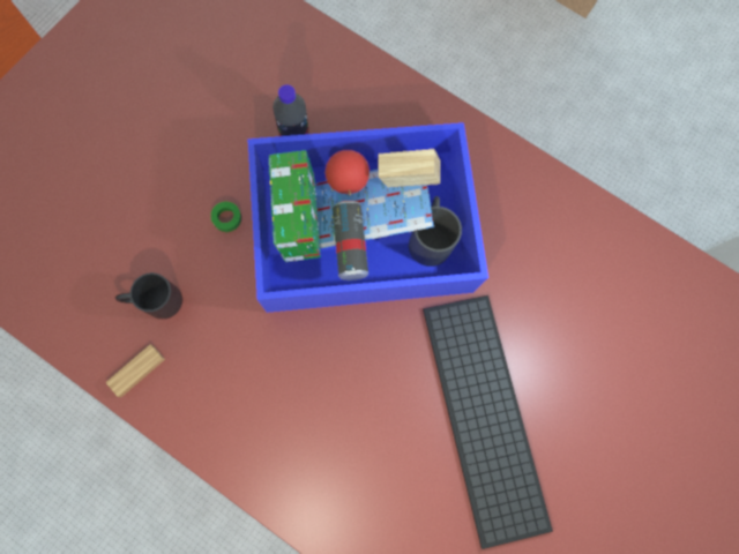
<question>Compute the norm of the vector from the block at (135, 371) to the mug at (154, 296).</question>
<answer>About 0.143 meters.</answer>
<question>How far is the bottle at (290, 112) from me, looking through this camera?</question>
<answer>Looks like 1.043 meters.</answer>
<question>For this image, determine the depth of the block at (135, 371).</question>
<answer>The camera is 1.027 meters from the block at (135, 371).</answer>
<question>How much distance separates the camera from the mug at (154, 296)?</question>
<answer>It's roughly 1.075 meters from the lens.</answer>
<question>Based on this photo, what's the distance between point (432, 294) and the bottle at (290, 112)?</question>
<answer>About 0.430 meters.</answer>
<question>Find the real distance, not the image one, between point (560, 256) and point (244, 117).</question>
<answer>I'd say 0.704 meters.</answer>
